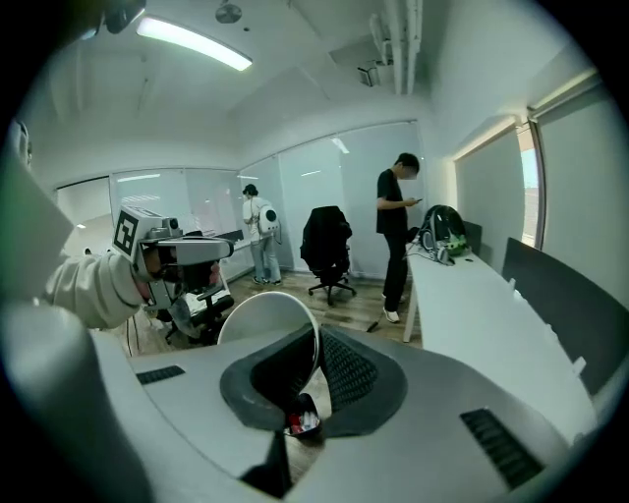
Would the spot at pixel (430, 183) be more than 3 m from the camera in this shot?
No.
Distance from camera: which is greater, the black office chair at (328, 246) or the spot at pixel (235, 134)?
The spot at pixel (235, 134).
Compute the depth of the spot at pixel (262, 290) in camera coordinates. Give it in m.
2.29 m.
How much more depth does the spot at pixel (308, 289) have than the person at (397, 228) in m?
0.85 m.
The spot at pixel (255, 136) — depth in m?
2.20 m.
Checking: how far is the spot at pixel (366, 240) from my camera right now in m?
2.18 m.
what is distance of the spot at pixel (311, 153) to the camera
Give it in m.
2.03 m.
